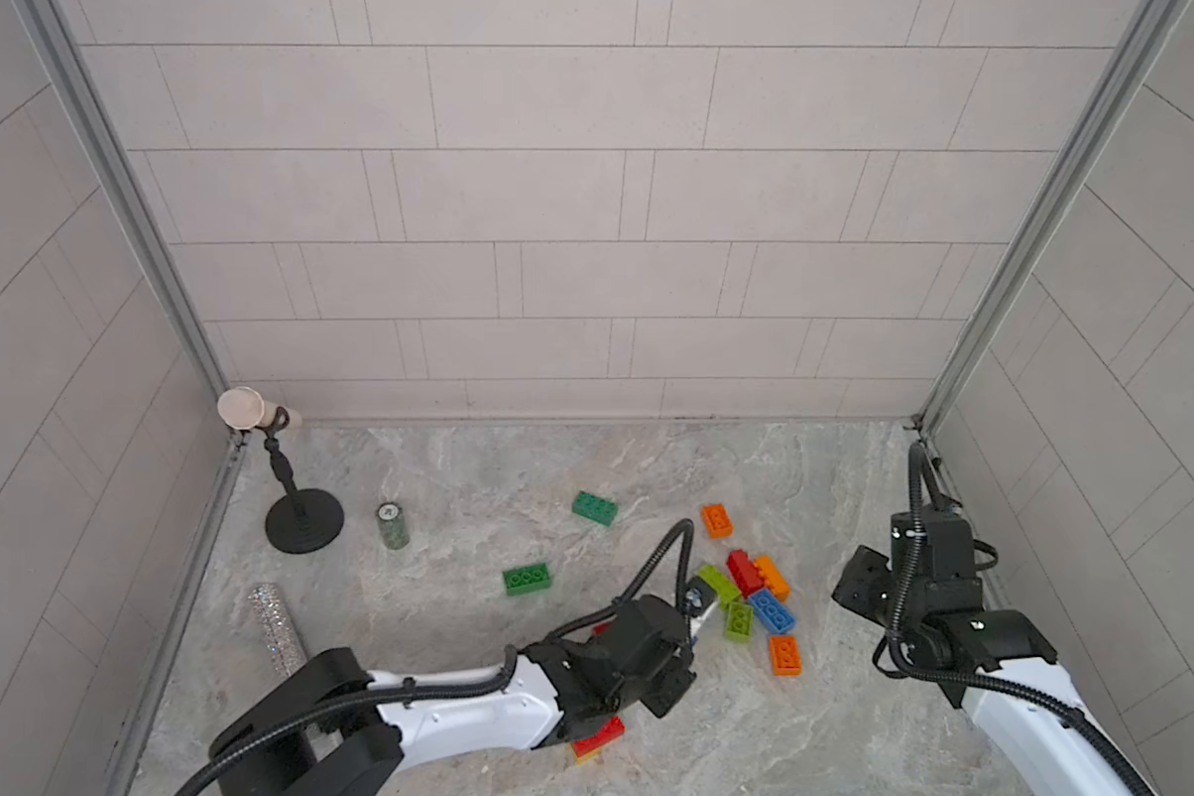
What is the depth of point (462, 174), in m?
0.928
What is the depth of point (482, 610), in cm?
98.3
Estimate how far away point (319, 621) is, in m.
0.972
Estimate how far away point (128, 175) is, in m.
0.903
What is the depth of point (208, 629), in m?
0.968
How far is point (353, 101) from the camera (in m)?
0.859
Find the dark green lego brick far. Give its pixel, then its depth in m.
(585, 504), 1.087 m
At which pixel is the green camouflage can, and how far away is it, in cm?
(391, 516), 100.8 cm
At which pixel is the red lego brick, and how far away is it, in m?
(751, 581), 0.988 m
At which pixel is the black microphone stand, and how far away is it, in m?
(306, 522), 1.066 m
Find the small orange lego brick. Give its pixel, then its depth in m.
(718, 525), 1.063 m
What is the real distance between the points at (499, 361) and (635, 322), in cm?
22.0
